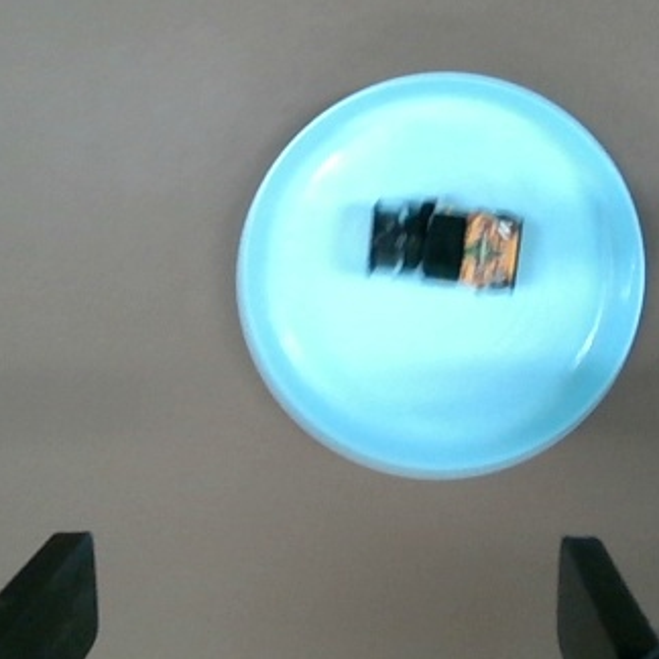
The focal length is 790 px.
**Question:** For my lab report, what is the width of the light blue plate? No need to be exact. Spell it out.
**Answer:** Nineteen centimetres

